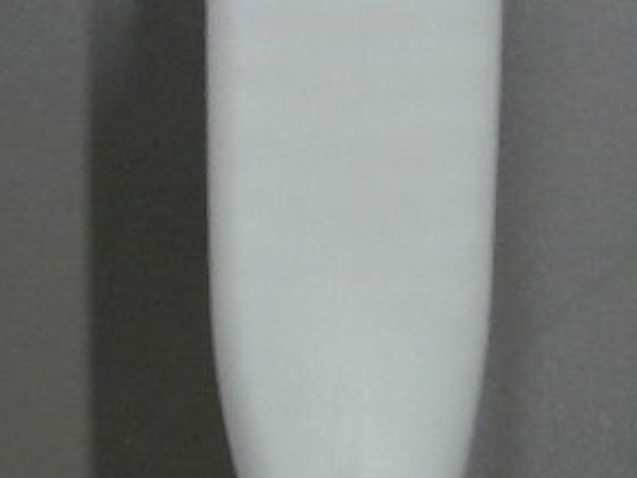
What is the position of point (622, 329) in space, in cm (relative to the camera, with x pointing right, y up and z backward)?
(6.7, -2.0, -22.6)

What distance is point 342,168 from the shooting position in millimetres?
123

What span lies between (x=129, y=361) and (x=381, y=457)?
0.11m

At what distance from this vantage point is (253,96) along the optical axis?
0.12 meters

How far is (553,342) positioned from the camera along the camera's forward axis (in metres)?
0.23

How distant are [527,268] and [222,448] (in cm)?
7.8

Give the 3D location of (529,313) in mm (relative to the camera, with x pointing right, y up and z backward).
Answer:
(46, -17, -225)

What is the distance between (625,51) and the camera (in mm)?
222

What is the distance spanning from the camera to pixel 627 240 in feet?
0.74

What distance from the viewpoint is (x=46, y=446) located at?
0.725ft

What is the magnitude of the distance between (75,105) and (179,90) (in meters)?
0.02

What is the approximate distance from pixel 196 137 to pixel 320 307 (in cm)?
10.2

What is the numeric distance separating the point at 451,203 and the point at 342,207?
1.4 cm

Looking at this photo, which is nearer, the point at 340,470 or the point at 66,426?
the point at 340,470

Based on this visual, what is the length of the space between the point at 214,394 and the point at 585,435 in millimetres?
83

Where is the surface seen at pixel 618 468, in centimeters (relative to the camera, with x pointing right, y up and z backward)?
(6.7, -5.1, -22.8)

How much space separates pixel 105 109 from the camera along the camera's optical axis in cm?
21.6

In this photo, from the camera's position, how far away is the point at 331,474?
0.412 ft

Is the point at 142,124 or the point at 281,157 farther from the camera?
the point at 142,124

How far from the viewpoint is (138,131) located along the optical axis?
0.22 meters

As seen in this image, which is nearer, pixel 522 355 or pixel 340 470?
pixel 340 470
